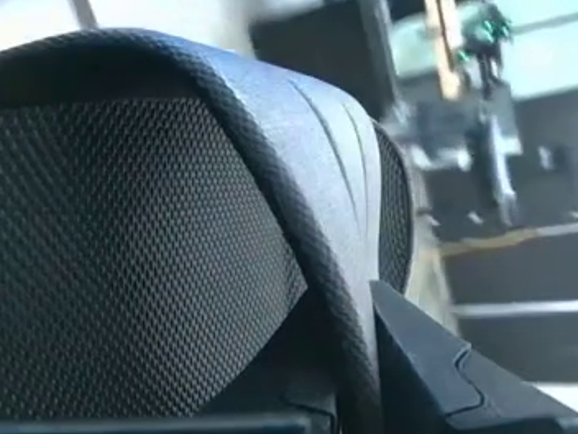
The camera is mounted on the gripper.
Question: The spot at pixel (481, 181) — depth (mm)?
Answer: ~3282 millimetres

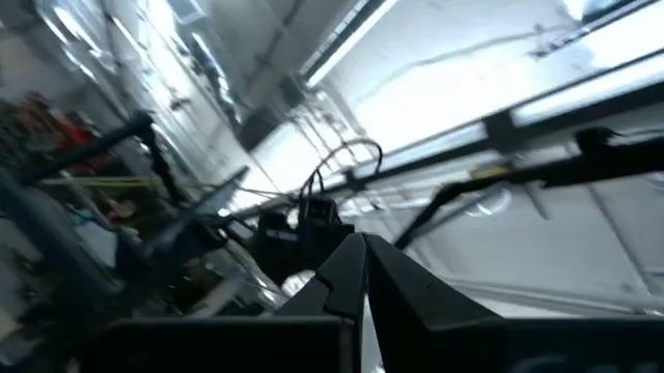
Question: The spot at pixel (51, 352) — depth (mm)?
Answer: ~602 millimetres

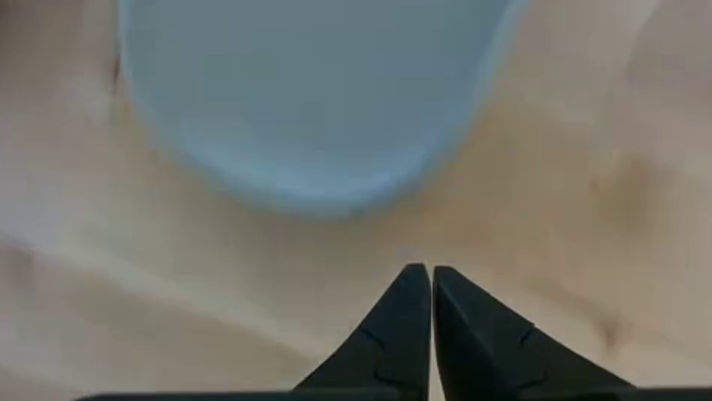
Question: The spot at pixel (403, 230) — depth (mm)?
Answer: ~137 millimetres

